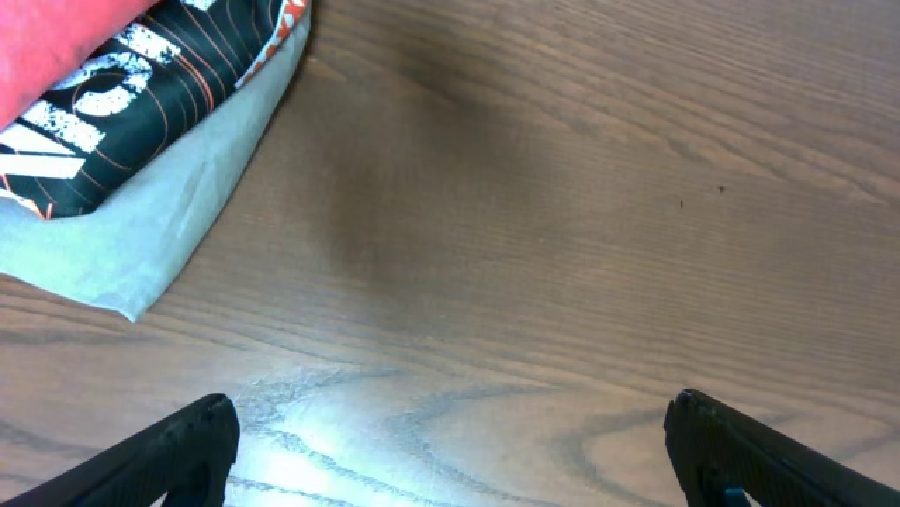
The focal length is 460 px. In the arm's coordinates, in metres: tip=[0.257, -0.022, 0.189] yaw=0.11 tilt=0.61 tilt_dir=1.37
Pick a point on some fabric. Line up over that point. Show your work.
Fabric: pixel (155, 79)
Spot straight below the gripper: (385, 344)
Offset right in the picture: about -0.120 m
Offset up in the picture: about 0.133 m
Picture right, in the arm's axes = (cos(yaw), sin(yaw)) = (cos(0.11), sin(0.11)) = (0.994, 0.110)
Picture up, in the arm's axes = (-sin(yaw), cos(yaw)) = (-0.110, 0.994)
Move = offset right * picture right + offset up * picture up = -0.120 * (0.994, 0.110) + 0.133 * (-0.110, 0.994) = (-0.134, 0.119) m
Target = tip + move = (0.257, -0.022) + (-0.134, 0.119) = (0.123, 0.097) m
Length of the move = sqrt((-0.134)^2 + 0.119^2) = 0.179 m
Lined up already (within 0.02 m)? 0.179 >= 0.02, so no
